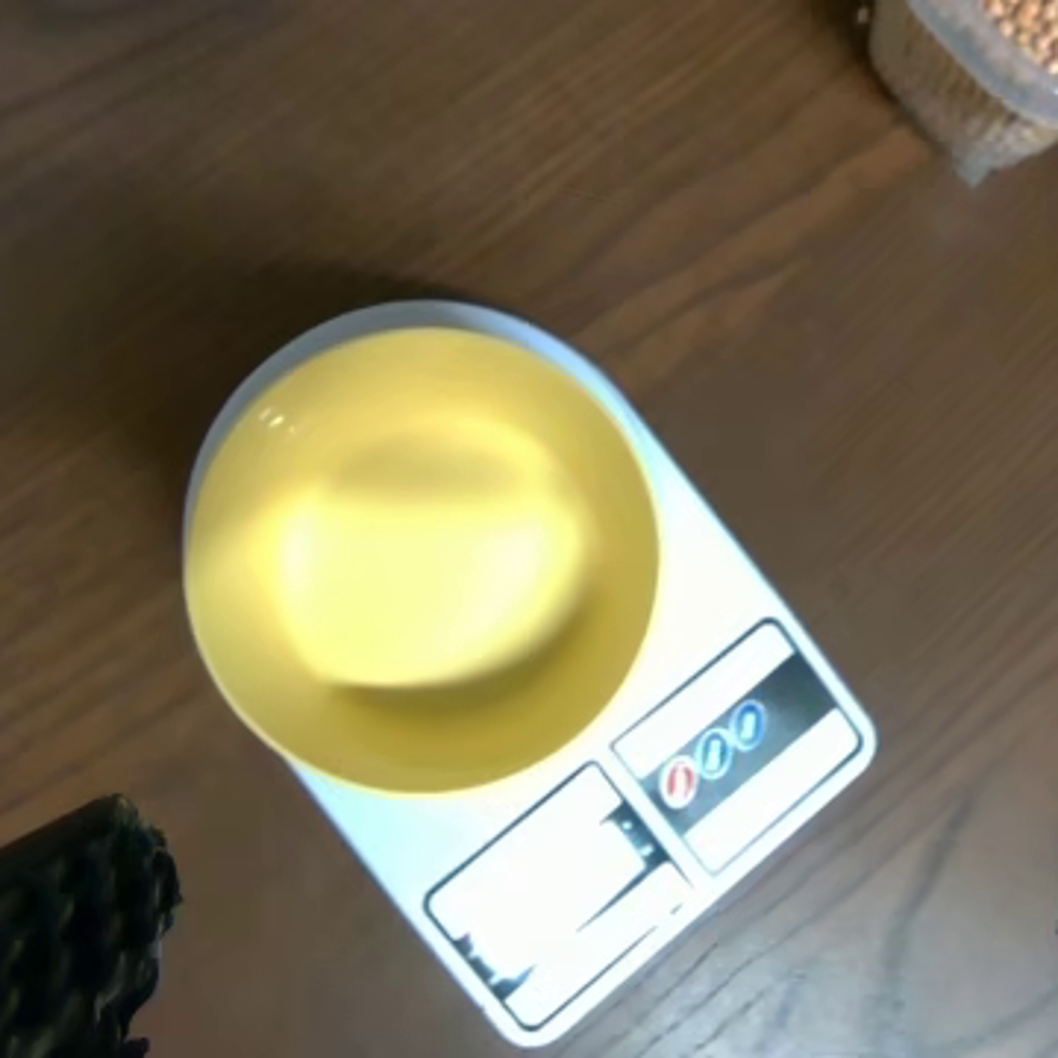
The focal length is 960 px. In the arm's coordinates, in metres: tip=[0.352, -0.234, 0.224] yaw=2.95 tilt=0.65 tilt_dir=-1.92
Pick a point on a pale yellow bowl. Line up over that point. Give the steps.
Pale yellow bowl: at (424, 533)
Where the gripper would land: (548, 768)
Error right in the picture ≈ -0.038 m
Error up in the picture ≈ 0.066 m
Picture right, in the arm's axes = (cos(yaw), sin(yaw)) = (cos(2.95), sin(2.95)) = (-0.982, 0.190)
Picture up, in the arm's axes = (-sin(yaw), cos(yaw)) = (-0.190, -0.982)
Move = error right × picture right + error up × picture up = -0.038 × (-0.982, 0.190) + 0.066 × (-0.190, -0.982) = (0.025, -0.072) m
New position = tip + move = (0.352, -0.234) + (0.025, -0.072) = (0.377, -0.306) m
Distance to move = √(0.025² + (-0.072)²) = 0.076 m
Lined up already (within 0.02 m)? 0.076 ≥ 0.02, so no
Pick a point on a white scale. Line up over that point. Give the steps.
White scale: at (548, 871)
Where the gripper would land: (548, 768)
Error right in the picture ≈ 0.003 m
Error up in the picture ≈ -0.034 m
Picture right, in the arm's axes = (cos(yaw), sin(yaw)) = (cos(2.95), sin(2.95)) = (-0.982, 0.190)
Picture up, in the arm's axes = (-sin(yaw), cos(yaw)) = (-0.190, -0.982)
Move = error right × picture right + error up × picture up = 0.003 × (-0.982, 0.190) + (-0.034) × (-0.190, -0.982) = (0.004, 0.034) m
New position = tip + move = (0.352, -0.234) + (0.004, 0.034) = (0.356, -0.200) m
Distance to move = √(0.004² + 0.034²) = 0.034 m
Lined up already (within 0.02 m)? 0.034 ≥ 0.02, so no
